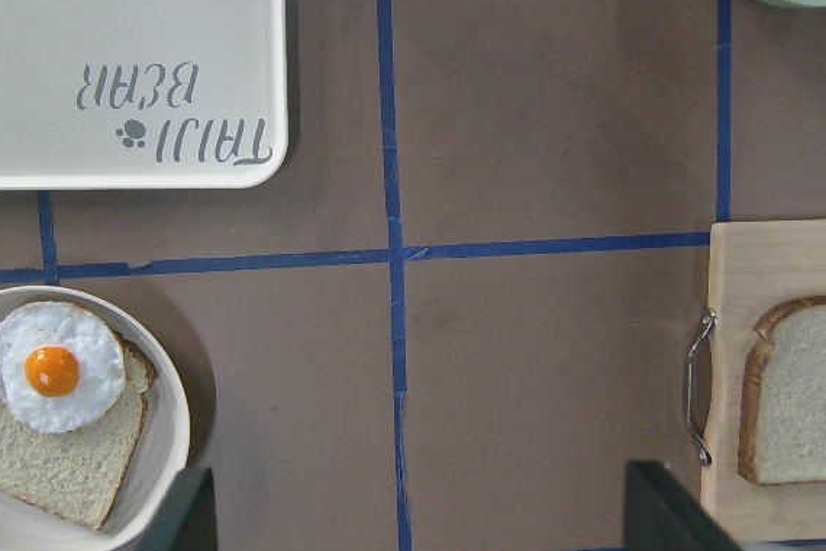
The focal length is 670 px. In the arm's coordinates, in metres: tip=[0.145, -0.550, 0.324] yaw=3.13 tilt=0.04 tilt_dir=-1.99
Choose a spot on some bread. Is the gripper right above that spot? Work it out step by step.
Bread: pixel (783, 428)
Where the gripper would land: (376, 293)
Error right in the image ≈ 0.286 m
Error up in the image ≈ -0.101 m
Image right, in the arm's axes = (cos(yaw), sin(yaw)) = (cos(3.13), sin(3.13)) = (-1.000, 0.012)
Image up, in the arm's axes = (-sin(yaw), cos(yaw)) = (-0.012, -1.000)
Move = error right × image right + error up × image up = 0.286 × (-1.000, 0.012) + (-0.101) × (-0.012, -1.000) = (-0.285, 0.104) m
Target = tip + move = (0.145, -0.550) + (-0.285, 0.104) = (-0.140, -0.446) m
Distance to move = √((-0.285)² + 0.104²) = 0.303 m
Lined up (within 0.02 m)? 0.303 ≥ 0.02, so no
